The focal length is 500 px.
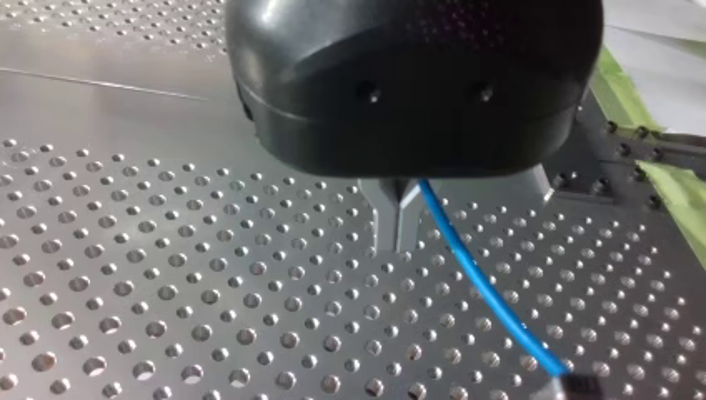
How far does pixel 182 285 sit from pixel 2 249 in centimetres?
8.7

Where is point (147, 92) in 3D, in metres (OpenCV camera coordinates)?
(-0.144, -0.084, 0.347)

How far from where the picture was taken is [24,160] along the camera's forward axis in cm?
28.6

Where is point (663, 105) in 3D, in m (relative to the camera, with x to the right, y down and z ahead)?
(0.285, -0.103, 0.475)

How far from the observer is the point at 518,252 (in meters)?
0.308

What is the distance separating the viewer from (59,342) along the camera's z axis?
219 mm

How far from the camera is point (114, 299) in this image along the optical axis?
0.780ft

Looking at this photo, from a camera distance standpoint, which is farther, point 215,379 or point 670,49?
point 670,49

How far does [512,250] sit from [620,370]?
0.085 metres

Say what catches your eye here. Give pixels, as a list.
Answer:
- cable [492, 299]

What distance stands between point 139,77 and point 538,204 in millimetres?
290

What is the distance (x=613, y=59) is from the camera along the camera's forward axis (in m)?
0.526

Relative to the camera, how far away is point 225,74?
37.8 centimetres

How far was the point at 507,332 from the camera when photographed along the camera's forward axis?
0.265 meters

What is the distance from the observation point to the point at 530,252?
12.19 inches

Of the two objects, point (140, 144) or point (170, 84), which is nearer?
point (140, 144)

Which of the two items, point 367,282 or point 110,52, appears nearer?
point 367,282

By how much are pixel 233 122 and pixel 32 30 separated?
0.571ft
